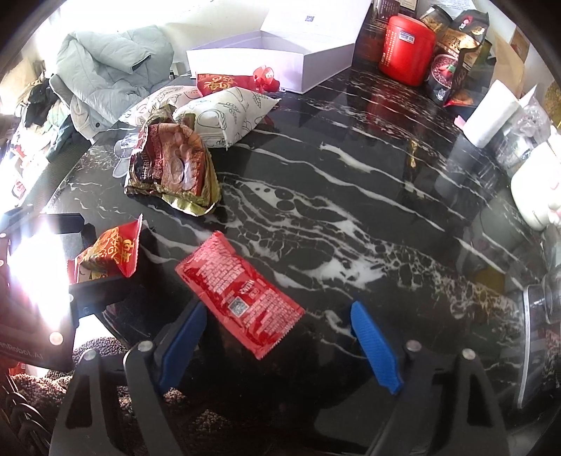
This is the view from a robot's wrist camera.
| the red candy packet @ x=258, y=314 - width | 3.7 centimeters |
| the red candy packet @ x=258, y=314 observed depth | 11.8 centimeters |
